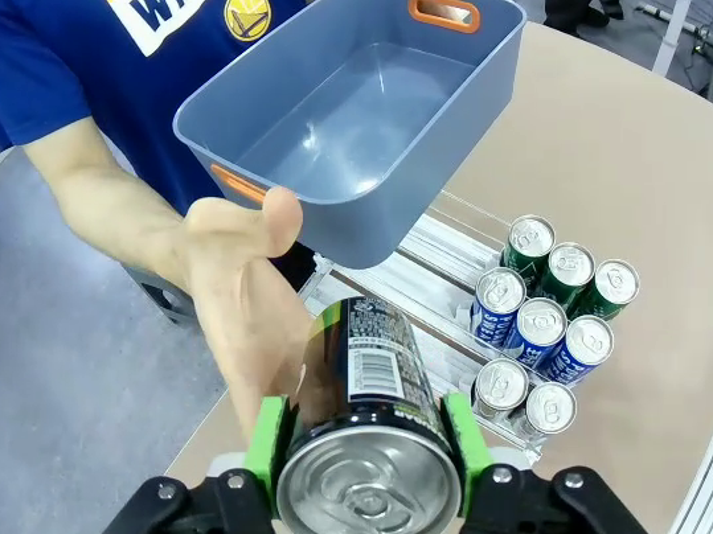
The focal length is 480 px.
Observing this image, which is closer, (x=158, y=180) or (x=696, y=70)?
(x=158, y=180)

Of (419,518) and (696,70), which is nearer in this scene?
(419,518)

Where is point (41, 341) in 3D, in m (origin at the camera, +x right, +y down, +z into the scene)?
(-1.372, 0.321, 1.745)

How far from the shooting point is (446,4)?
417mm

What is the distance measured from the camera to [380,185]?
0.286 meters

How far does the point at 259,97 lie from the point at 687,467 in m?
0.664

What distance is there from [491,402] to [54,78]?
1.725ft

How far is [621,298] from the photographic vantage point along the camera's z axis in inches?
17.51

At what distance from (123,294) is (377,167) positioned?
5.528 ft

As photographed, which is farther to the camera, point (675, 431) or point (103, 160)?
point (675, 431)

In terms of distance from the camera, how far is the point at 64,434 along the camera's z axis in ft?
5.070

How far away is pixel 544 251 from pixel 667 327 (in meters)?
0.256

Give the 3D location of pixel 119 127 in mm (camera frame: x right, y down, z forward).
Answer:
(-262, -154, 468)

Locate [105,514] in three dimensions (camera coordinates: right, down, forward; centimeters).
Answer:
(-90.9, 88.6, 138.5)

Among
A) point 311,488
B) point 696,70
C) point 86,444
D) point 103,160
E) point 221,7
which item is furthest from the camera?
point 696,70

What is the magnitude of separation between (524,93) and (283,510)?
810 millimetres

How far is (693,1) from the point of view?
2.104 m

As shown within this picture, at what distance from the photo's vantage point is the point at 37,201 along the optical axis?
2131mm

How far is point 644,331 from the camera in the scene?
55.9cm

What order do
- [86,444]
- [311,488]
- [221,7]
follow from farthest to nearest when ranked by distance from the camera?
[86,444]
[221,7]
[311,488]

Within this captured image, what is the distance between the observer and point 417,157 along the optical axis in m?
0.311

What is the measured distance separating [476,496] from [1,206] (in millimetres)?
2972

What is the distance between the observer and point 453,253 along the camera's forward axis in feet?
2.116
